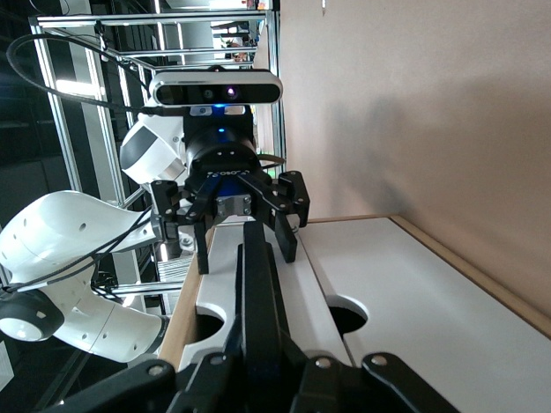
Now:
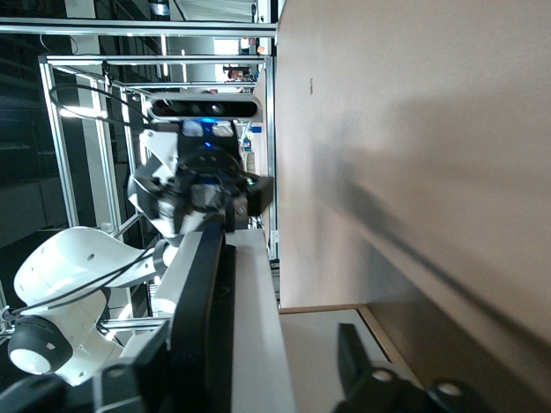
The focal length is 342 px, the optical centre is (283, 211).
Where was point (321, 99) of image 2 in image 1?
[335, 11]
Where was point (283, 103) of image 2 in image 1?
[288, 48]
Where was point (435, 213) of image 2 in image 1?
[500, 47]
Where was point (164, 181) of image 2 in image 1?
moved
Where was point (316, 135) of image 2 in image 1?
[330, 57]
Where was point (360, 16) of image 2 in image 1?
out of view
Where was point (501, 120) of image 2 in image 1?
out of view
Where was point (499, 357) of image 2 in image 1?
out of view
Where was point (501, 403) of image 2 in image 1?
out of view
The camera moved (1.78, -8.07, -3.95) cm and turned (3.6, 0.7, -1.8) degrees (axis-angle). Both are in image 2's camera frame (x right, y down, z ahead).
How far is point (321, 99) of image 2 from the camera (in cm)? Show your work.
Same point in image 1: (335, 11)
Lens distortion: small
Corrected for the turn = (335, 11) rotated by (-3.6, -0.7, 1.8) degrees = (335, 41)
Disparity in y = 41 - 99 = -58 px
Pixels from centre = 41 - 211 = -170 px
Depth = (focal length × move down - pixels from centre × move ahead) / disparity = (342 × (-8.07) - (-170) × (-3.95)) / (-58) = (-2759.94 - 671.5) / (-58) = -3431.44 / (-58) = 59.2 cm
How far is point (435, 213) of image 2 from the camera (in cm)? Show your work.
Same point in image 1: (500, 47)
Lens distortion: small
Corrected for the turn = (500, 47) rotated by (-3.6, -0.7, 1.8) degrees = (493, 80)
Disparity in y = 80 - 213 = -133 px
Pixels from centre = 80 - 211 = -131 px
Depth = (focal length × move down - pixels from centre × move ahead) / disparity = (342 × (-8.07) - (-131) × (-3.95)) / (-133) = (-2759.94 - 517.45) / (-133) = -3277.39 / (-133) = 24.6 cm
